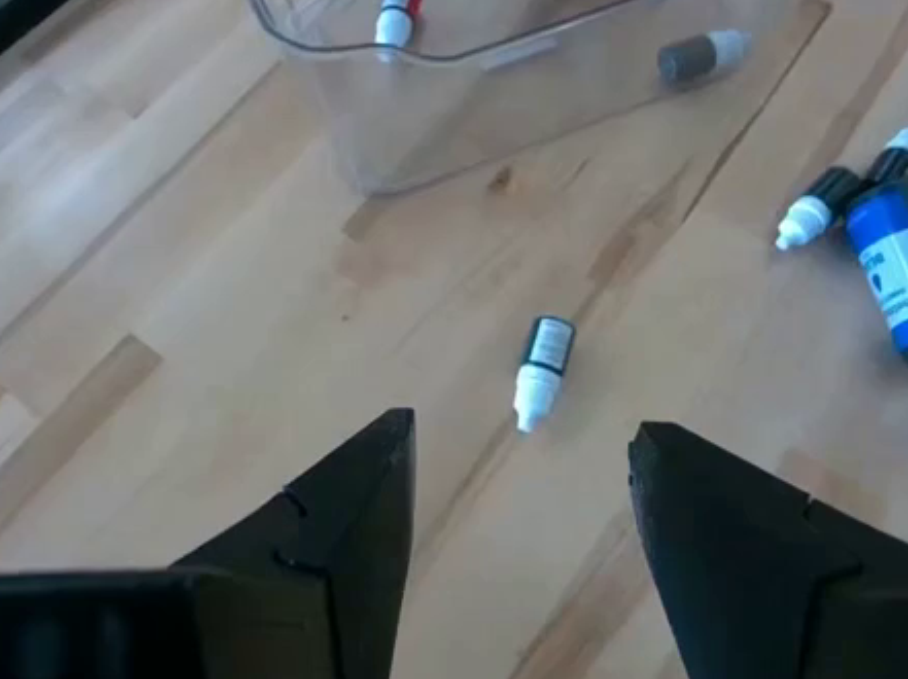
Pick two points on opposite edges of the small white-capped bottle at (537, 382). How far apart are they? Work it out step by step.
Actual size ≈ 5.0 cm
Endpoints: (522, 433), (558, 317)
Size in pixels = √((558 − 522)² + (433 − 317)²) = 121 px
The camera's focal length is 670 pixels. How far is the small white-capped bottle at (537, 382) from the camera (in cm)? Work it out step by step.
Depth = focal length × actual size ÷ size in pixels = 670 × 5.0 ÷ 121 = 27.7 cm
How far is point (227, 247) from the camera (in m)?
0.32
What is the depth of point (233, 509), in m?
0.27
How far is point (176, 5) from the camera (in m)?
0.38
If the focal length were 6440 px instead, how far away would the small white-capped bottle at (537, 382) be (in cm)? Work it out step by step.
Depth = focal length × actual size ÷ size in pixels = 6440 × 5.0 ÷ 121 = 266.1 cm
